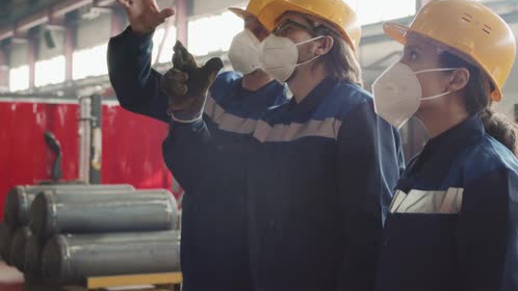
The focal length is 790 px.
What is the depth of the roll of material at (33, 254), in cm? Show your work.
Edge pixels: (35, 234), (31, 280)
True span ≈ 40.4 cm
Span in the image = √((35 − 31)² + (280 − 234)²) = 46 px
Depth = focal length × true span / span in the image = 790 × 40.4 / 46 = 693.8 cm
